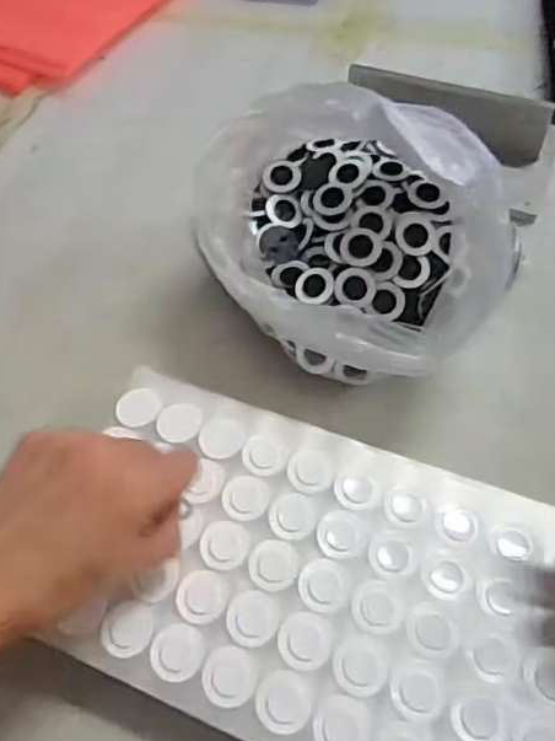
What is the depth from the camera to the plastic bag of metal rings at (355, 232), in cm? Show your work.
Opposite edges: (193, 232), (517, 232)
Actual span across the view ~ 21.6 cm
Span in the image = 517 - 193 = 324 px
Focal length ~ 690 px
Depth = focal length * actual span / span in the image = 690 * 21.6 / 324 = 46.0 cm
